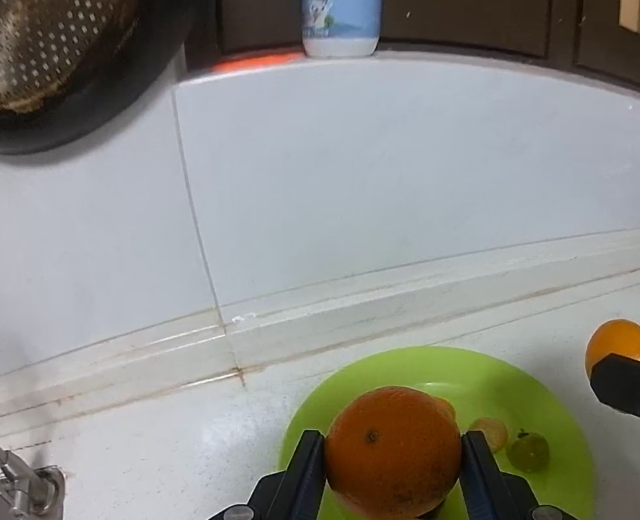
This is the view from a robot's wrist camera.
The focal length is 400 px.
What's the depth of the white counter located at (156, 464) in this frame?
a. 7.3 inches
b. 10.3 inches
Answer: b
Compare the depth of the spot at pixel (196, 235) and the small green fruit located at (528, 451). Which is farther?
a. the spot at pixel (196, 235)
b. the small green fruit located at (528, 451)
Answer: a
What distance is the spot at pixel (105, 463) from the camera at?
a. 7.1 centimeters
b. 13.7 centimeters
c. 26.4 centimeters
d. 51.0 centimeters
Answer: c
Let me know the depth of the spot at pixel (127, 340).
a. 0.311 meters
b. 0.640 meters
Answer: a
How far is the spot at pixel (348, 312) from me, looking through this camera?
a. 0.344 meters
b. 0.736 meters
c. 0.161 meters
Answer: a
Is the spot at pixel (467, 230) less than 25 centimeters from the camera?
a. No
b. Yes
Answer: a
